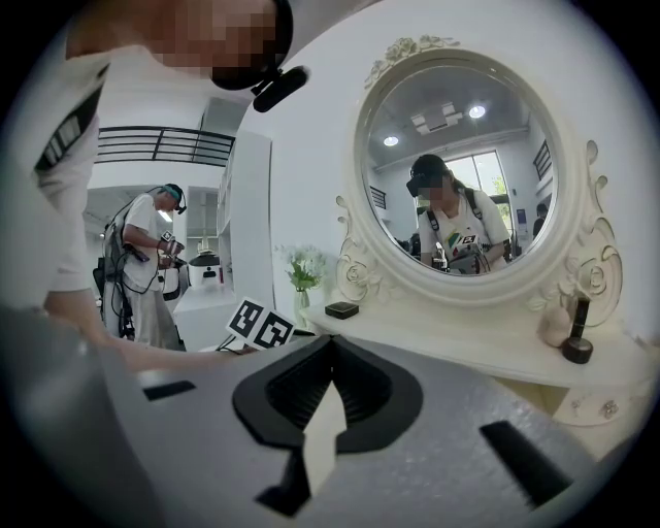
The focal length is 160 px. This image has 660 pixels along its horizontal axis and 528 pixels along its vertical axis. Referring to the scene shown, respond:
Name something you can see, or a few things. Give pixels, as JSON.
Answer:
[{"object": "oval mirror", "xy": [465, 166]}]

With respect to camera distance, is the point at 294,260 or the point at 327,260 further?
the point at 327,260

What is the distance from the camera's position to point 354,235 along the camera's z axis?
0.420 m

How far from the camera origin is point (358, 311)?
14.93 inches

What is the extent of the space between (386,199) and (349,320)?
307 millimetres

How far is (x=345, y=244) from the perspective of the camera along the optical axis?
1.462 ft

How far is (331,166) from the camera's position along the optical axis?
0.480m

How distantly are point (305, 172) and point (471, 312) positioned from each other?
709 mm

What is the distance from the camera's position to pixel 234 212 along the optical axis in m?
0.801

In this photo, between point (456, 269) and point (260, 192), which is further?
point (260, 192)

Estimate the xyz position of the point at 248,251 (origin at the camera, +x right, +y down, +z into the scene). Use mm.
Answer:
(-510, -60, 862)

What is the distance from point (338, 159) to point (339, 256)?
0.316 meters

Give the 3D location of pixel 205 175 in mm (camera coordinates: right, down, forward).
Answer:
(-2294, -1536, 2122)

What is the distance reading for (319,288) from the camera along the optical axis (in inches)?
24.86

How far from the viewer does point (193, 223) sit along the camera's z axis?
2.155 meters

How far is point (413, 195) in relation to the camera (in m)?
0.316

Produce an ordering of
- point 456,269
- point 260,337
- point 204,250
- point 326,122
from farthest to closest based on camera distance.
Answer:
1. point 204,250
2. point 326,122
3. point 456,269
4. point 260,337

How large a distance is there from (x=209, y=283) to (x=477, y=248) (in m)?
2.283
